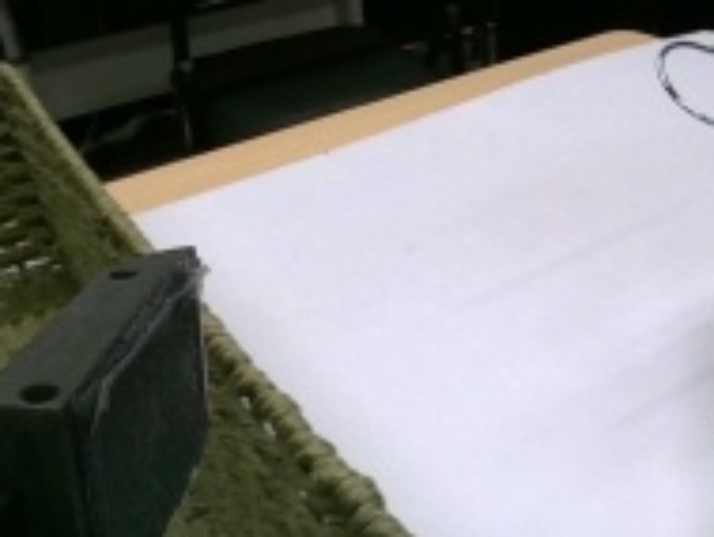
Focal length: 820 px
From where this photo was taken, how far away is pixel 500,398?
35.1 cm
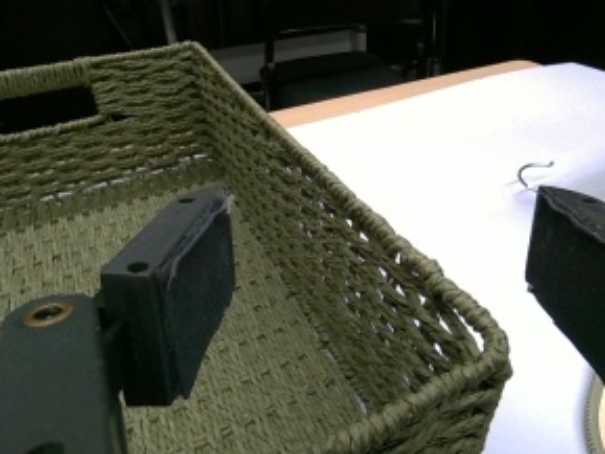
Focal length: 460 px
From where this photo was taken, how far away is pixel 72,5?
160.2 cm
